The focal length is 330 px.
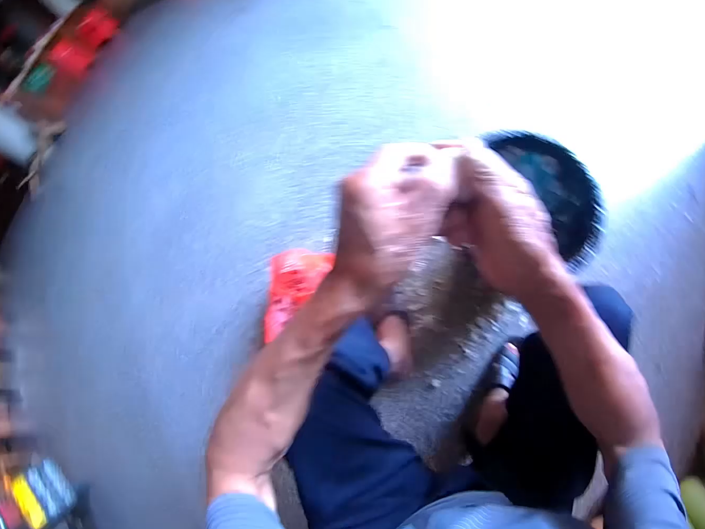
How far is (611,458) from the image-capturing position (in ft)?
0.646

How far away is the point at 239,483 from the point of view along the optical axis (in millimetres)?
223

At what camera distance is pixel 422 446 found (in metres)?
0.653

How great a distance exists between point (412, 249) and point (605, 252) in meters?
0.706

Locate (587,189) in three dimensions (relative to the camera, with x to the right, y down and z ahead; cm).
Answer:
(40.2, -14.1, 44.7)

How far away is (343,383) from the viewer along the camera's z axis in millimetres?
358

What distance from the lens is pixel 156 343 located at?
38.15 inches

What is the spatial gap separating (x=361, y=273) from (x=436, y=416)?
0.593 metres

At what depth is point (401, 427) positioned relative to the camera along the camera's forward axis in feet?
2.262

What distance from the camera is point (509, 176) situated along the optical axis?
0.761 feet

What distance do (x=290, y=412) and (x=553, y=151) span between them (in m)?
0.576

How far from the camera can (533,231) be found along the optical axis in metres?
0.206

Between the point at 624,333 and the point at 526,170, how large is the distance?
398 mm

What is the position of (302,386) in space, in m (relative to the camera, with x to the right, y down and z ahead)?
(-0.043, 0.099, 0.253)

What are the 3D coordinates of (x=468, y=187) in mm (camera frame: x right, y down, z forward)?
(82, -57, 219)

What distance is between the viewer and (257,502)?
0.218 m
